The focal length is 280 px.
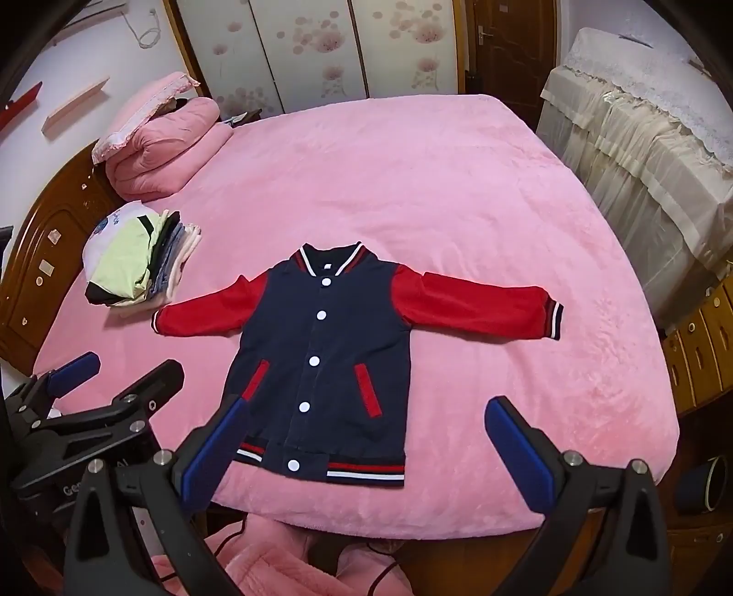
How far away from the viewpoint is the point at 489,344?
0.435 meters

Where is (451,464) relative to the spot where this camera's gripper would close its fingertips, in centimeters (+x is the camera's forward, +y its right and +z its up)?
(22.2, 12.0, -17.3)

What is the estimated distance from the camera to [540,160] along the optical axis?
710 millimetres

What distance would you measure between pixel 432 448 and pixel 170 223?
0.837m

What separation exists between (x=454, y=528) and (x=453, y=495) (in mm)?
53

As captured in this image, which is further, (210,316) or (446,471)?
(210,316)

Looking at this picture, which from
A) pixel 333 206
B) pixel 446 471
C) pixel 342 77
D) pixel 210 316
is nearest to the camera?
pixel 446 471

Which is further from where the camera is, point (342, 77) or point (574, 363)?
point (342, 77)

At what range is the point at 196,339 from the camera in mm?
537

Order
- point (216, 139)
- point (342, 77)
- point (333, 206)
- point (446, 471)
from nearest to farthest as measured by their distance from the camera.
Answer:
1. point (446, 471)
2. point (333, 206)
3. point (216, 139)
4. point (342, 77)

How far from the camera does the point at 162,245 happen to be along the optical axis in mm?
613

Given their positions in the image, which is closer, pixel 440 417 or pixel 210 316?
pixel 440 417

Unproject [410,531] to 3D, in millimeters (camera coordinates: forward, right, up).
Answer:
(315, 62, -306)

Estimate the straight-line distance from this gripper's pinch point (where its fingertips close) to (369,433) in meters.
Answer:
0.287

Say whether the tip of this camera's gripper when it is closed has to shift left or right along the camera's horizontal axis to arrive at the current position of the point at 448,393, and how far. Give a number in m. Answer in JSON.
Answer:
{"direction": "right", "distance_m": 0.123}

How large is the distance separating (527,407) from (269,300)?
0.503m

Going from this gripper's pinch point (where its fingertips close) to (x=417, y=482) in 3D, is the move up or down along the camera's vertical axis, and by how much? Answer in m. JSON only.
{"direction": "down", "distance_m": 0.197}

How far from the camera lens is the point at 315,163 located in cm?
86.1

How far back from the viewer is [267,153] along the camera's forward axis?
3.338 feet

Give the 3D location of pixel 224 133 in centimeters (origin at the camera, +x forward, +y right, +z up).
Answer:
(126.6, -84.3, 108.9)

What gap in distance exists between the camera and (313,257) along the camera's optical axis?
1.897 feet

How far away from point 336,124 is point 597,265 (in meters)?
1.175

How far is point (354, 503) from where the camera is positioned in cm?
34.3

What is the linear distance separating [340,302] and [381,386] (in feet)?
0.582

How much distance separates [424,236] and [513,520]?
0.558 m

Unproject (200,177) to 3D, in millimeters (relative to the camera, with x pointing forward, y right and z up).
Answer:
(1053, -784, 658)

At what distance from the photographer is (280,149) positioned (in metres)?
1.006
